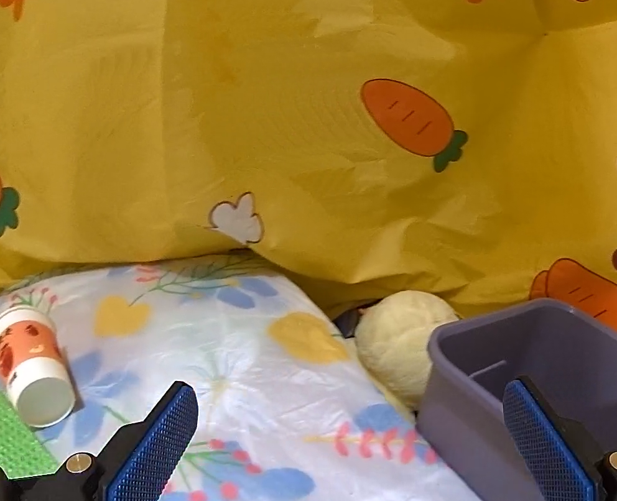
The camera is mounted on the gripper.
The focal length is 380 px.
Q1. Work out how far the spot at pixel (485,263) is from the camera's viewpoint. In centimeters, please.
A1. Maybe 54 cm.

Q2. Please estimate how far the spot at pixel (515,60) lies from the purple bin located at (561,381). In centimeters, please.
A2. approx 42 cm

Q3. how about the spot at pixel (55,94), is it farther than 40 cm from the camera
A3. nope

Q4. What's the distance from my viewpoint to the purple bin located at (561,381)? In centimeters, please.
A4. About 33 cm from the camera.

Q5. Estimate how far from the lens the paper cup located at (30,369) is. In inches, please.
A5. I'd say 8 in.

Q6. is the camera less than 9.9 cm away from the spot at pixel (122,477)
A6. yep

